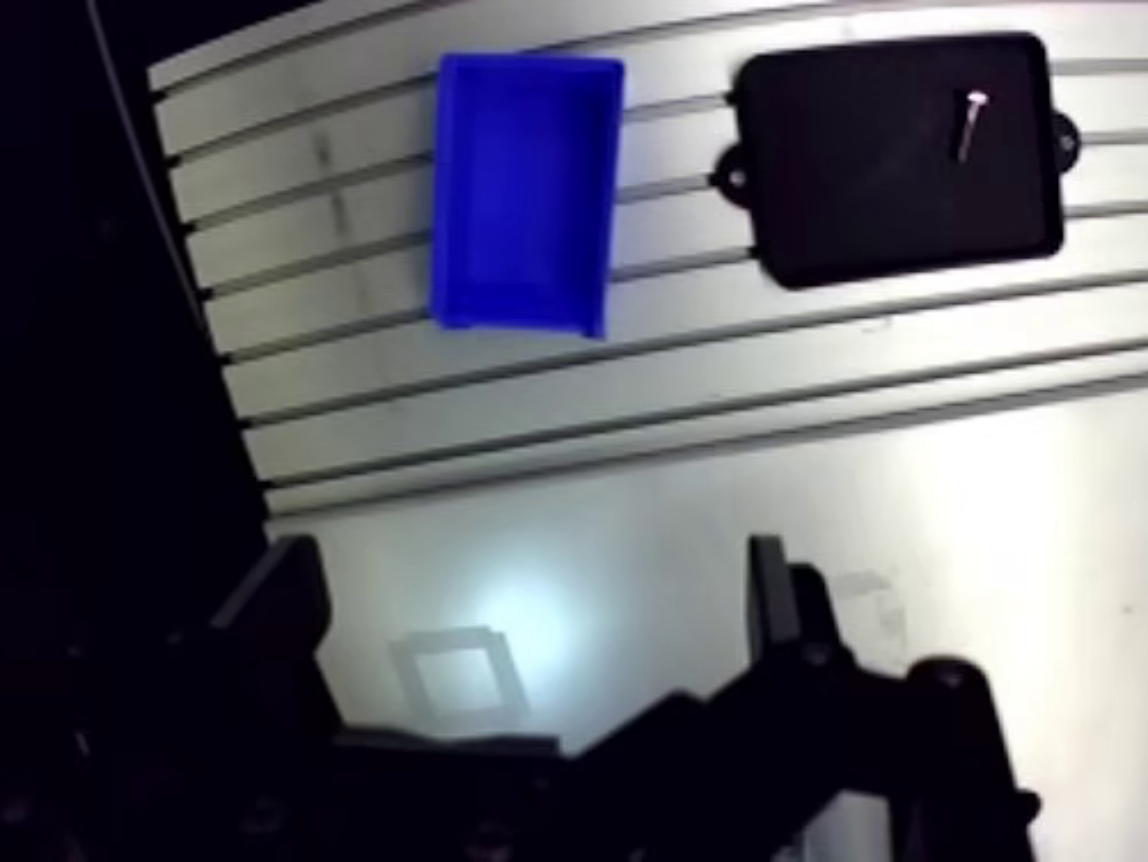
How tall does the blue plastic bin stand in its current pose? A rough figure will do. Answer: 70 millimeters
